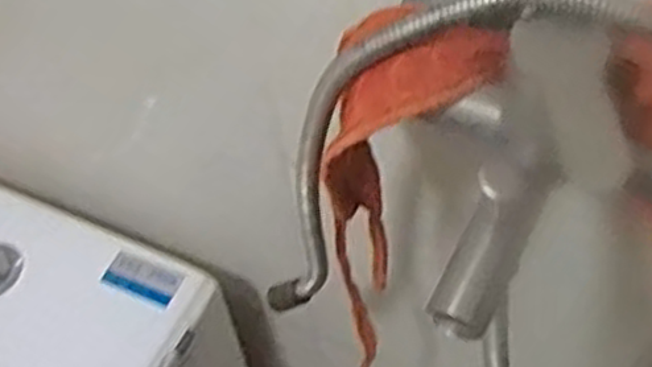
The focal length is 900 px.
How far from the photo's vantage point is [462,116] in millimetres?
445

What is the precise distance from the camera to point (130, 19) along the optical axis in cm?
96.1

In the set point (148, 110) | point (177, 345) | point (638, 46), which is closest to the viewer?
point (638, 46)

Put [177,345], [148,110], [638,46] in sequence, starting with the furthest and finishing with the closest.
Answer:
1. [148,110]
2. [177,345]
3. [638,46]

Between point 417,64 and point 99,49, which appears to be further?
point 99,49

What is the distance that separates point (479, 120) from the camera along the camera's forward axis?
0.444m

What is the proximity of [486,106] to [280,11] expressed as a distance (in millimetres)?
183

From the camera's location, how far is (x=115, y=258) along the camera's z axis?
85.8 centimetres

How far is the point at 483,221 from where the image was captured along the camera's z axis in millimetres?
395

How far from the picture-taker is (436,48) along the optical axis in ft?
1.445

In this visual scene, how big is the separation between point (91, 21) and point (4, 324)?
32.5cm

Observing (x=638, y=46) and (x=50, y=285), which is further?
(x=50, y=285)

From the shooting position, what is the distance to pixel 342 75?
45.8 cm

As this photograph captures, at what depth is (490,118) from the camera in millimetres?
443

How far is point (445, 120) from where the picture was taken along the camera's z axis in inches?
17.61

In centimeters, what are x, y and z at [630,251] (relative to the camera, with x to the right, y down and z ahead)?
(21.2, 4.7, 62.0)

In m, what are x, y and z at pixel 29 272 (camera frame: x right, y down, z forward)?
(-0.274, 0.082, 0.863)

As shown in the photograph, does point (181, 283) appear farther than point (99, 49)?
No

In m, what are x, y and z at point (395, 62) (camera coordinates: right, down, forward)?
(0.035, -0.060, 0.449)

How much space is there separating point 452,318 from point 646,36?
15.4 cm

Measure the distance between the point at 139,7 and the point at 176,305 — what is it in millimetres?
323

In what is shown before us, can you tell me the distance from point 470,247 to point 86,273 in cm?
55.3
